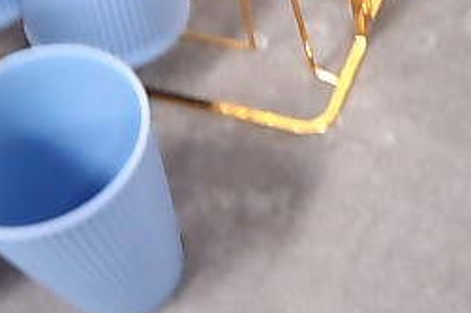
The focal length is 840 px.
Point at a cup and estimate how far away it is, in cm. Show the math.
Pixel: (44, 152)
Edge pixels: (18, 51), (80, 308)
Size in pixels = √((80 - 18)² + (308 - 51)²) = 264 px
Physical size ≈ 10.6 cm
Distance from the camera = focal length · physical size / size in pixels = 840 · 10.6 / 264 = 33.7 cm
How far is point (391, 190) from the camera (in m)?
0.378
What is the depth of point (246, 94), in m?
0.422
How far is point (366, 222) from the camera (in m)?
0.372
